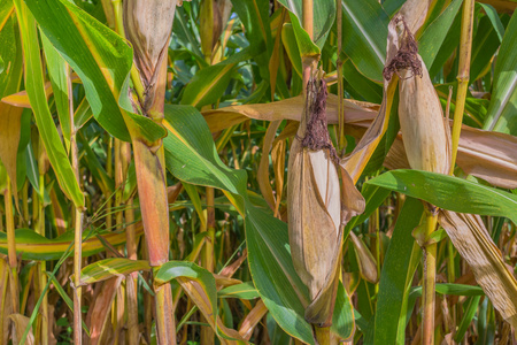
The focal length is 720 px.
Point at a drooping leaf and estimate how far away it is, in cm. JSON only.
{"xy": [110, 269], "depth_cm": 95.2}
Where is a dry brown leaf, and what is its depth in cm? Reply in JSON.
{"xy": [265, 165], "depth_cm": 106.0}
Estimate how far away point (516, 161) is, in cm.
87.7
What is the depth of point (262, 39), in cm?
118.2
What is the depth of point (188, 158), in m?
0.904
